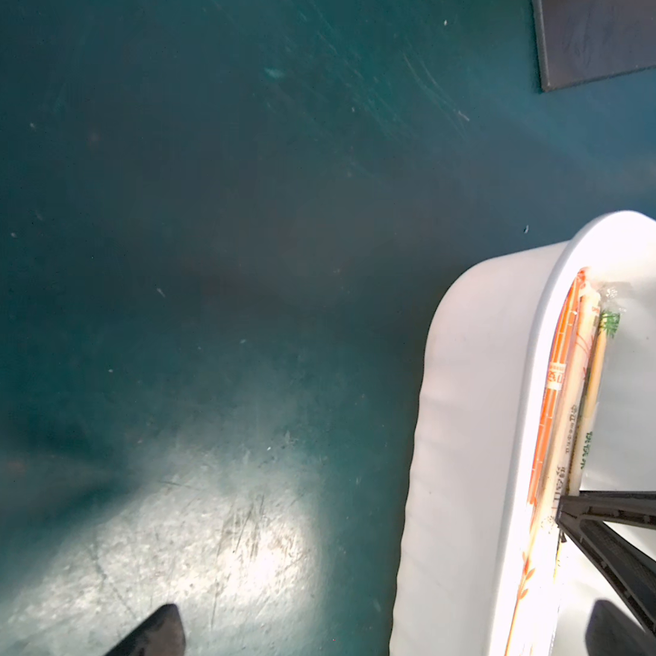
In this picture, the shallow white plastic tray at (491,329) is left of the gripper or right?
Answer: The answer is right.
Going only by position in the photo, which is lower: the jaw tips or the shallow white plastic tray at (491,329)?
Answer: The jaw tips are lower in the photo.
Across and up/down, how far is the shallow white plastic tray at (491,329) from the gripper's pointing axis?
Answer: The gripper should go 1.3 in to the right and 1.5 in up.
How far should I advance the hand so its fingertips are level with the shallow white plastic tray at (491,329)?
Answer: Roughly 2.3 in ahead of the tips.
